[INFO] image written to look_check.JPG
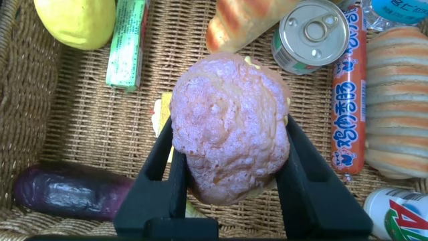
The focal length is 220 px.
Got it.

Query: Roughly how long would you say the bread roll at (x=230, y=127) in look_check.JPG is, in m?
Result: 0.06
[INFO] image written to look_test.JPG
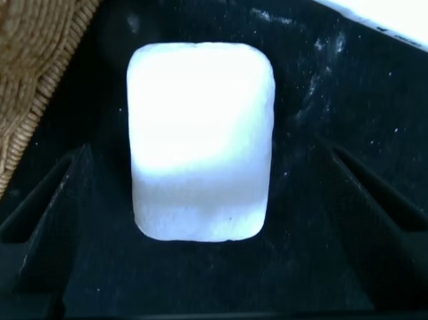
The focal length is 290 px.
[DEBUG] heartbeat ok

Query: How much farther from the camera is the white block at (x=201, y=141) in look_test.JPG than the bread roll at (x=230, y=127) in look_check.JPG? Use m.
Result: 0.04
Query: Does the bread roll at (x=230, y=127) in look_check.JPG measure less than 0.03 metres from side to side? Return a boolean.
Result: false
